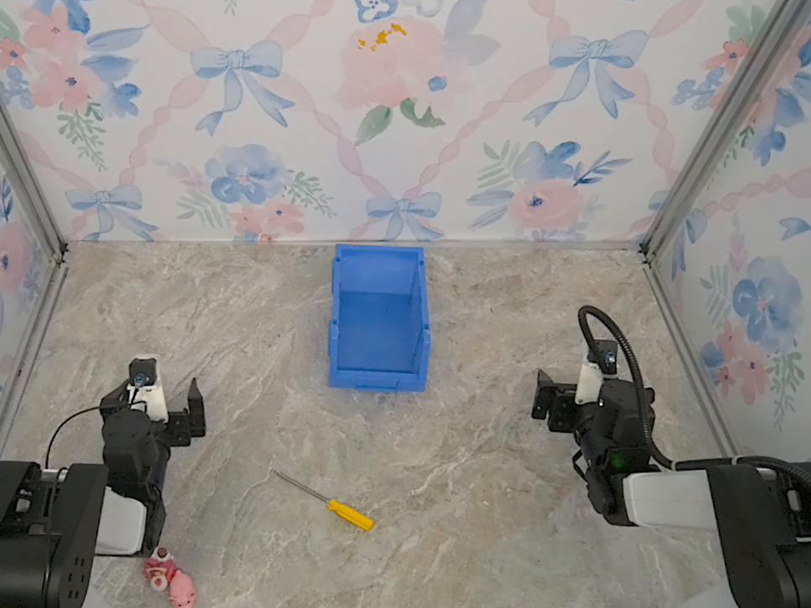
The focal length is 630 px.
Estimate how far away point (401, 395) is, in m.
1.02
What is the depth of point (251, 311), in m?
1.13
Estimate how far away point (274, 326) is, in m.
1.11
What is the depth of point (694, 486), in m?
0.58
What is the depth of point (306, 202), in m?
1.19
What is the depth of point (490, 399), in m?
1.02
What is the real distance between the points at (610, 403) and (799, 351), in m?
0.38
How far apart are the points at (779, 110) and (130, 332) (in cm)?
108.3
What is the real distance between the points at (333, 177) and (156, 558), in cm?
69.7
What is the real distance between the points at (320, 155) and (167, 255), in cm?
35.7
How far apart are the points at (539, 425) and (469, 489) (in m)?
0.16
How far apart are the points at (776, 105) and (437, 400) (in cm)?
67.4
